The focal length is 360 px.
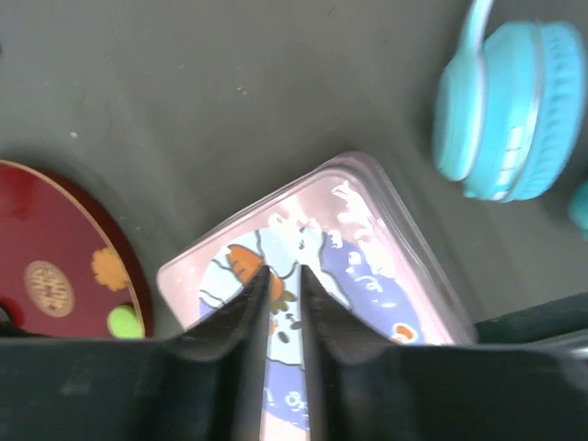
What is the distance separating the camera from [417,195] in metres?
0.257

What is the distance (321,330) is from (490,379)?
0.176ft

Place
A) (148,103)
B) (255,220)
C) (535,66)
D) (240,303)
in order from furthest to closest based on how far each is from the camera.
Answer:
(148,103) > (255,220) > (535,66) > (240,303)

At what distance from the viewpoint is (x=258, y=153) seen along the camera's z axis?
28.6cm

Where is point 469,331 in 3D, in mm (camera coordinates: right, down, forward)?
(124, 76, 252)

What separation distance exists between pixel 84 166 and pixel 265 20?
0.223 meters

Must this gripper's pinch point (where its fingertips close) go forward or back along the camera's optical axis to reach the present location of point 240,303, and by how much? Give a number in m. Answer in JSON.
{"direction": "back", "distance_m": 0.049}

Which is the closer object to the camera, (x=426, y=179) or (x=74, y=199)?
(x=426, y=179)

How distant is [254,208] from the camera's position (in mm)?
233

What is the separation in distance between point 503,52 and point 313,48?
0.127 meters

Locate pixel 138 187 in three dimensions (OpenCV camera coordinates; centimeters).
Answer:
(-14.5, -3.3, 33.4)

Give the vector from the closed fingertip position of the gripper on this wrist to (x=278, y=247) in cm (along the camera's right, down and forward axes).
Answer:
(-0.6, -0.5, 8.1)

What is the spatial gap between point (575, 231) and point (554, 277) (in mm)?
34

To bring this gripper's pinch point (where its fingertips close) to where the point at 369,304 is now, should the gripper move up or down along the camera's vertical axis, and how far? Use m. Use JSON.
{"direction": "down", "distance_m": 0.029}

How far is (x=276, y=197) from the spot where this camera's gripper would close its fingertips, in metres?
0.082

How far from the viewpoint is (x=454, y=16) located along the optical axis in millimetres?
220

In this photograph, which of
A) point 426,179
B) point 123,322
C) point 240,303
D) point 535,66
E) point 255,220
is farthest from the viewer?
point 123,322

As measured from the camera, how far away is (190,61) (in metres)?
0.282

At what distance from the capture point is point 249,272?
0.244 m

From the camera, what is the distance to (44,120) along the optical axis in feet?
1.140

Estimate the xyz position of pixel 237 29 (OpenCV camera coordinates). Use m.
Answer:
(-0.042, -0.143, 0.264)

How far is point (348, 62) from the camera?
0.246 m

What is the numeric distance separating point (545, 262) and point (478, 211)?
0.056 meters

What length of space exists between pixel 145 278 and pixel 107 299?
6.1 cm

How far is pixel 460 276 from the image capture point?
0.263 meters

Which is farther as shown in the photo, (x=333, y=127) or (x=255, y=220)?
(x=333, y=127)

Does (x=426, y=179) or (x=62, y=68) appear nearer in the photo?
(x=426, y=179)
